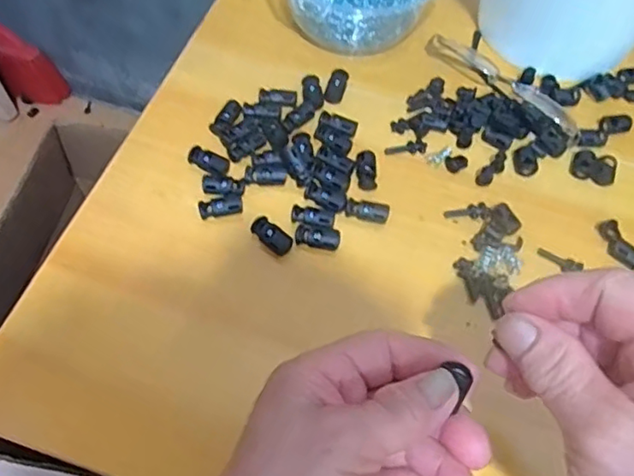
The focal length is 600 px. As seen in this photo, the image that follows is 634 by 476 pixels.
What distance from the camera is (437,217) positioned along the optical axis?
38.5 cm

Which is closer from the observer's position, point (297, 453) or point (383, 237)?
point (297, 453)

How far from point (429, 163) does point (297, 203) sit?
0.10 m

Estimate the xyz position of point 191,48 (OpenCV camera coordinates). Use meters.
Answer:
(-0.095, -0.143, 0.449)

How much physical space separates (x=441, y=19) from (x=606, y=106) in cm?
14.7

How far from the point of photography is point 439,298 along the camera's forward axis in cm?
35.4

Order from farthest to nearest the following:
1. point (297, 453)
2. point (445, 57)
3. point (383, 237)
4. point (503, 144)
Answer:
1. point (445, 57)
2. point (503, 144)
3. point (383, 237)
4. point (297, 453)

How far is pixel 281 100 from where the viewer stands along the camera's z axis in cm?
42.3

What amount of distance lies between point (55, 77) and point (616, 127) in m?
1.02

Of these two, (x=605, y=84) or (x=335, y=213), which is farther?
(x=605, y=84)

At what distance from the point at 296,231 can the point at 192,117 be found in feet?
0.38

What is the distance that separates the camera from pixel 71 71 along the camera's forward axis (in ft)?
3.66

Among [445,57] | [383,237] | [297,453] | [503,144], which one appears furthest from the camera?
[445,57]

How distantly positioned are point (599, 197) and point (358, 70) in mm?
193

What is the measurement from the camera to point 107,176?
39.3cm

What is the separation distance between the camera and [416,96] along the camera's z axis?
43.5 cm

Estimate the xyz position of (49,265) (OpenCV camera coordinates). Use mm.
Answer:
(-160, 17, 356)

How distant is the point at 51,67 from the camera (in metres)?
1.11

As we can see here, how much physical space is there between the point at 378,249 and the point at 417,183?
0.06 metres

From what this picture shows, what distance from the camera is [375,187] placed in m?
0.39

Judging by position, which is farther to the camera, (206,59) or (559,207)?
(206,59)

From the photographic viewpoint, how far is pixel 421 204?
1.277 feet

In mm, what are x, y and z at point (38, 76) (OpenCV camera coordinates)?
(-520, -301, 1114)
